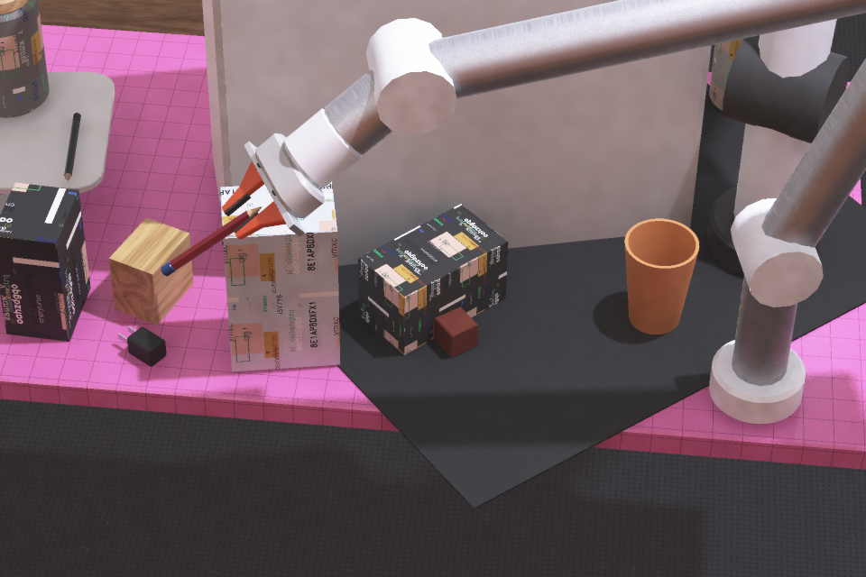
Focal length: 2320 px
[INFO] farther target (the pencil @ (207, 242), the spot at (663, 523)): The spot at (663, 523).
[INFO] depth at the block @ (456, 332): 7.0 ft.
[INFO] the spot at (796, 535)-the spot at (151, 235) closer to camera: The spot at (151, 235).
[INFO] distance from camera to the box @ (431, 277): 7.0 ft.
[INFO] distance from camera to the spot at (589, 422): 6.9 ft.
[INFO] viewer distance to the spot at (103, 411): 11.0 ft.
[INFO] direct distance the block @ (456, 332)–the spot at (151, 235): 1.0 ft.
